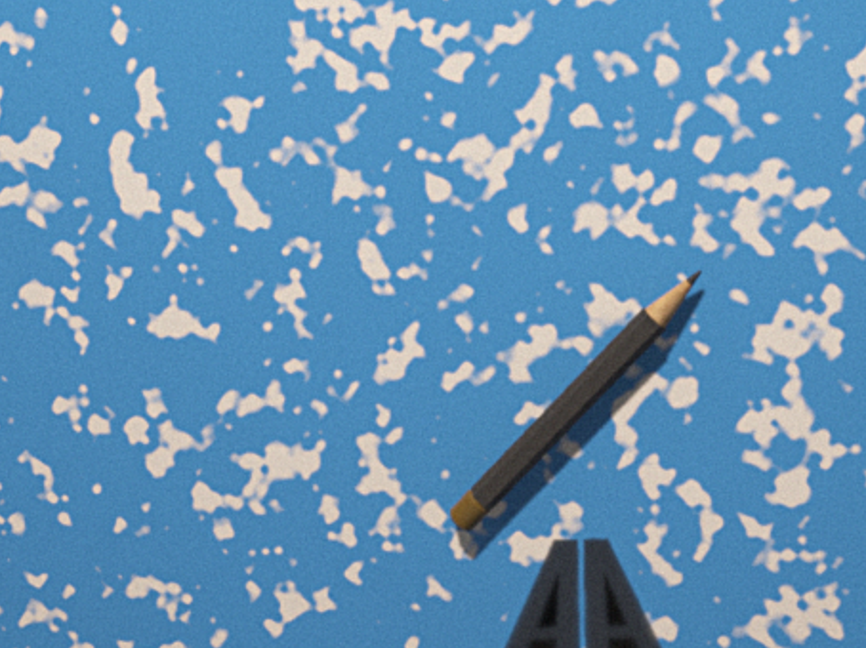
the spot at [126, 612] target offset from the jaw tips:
Left 12.3 centimeters; down 7.4 centimeters; forward 12.4 centimeters
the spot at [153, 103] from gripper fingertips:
18.1 centimeters
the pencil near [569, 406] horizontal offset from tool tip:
Left 0.2 centimeters
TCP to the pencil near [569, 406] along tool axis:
10.4 centimeters
